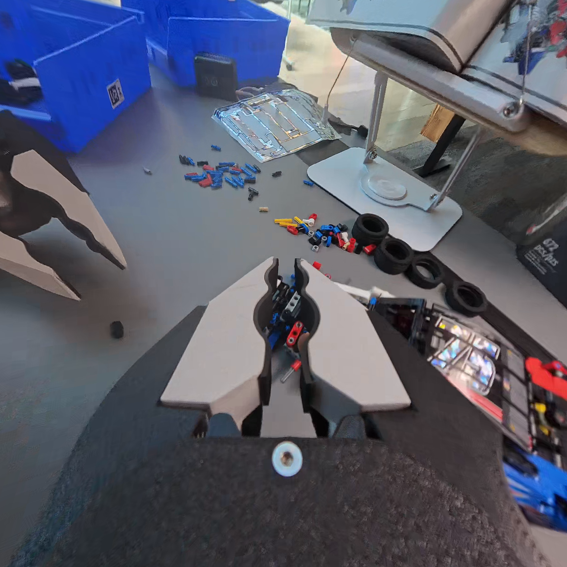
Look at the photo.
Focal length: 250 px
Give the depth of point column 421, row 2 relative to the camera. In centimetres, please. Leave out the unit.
21.7

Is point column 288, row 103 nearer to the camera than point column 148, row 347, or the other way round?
point column 148, row 347

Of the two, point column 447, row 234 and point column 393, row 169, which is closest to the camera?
point column 447, row 234

